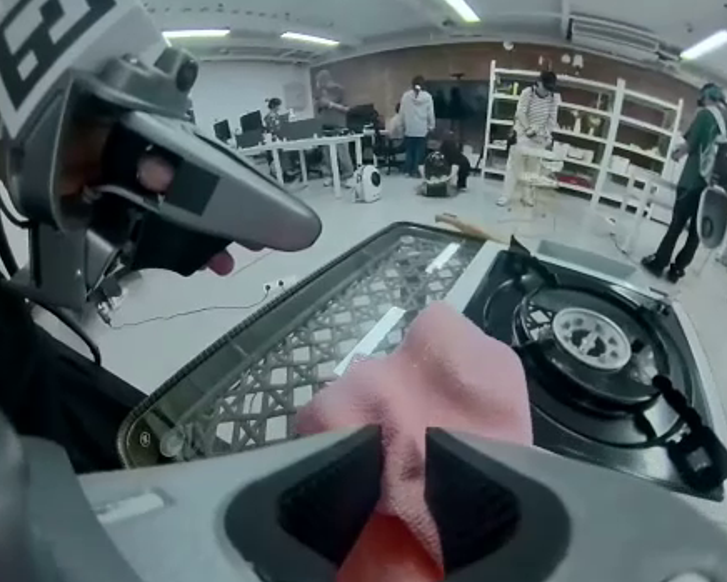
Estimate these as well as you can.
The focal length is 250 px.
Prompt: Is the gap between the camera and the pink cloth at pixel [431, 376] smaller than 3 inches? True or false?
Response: False

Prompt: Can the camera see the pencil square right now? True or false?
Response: False

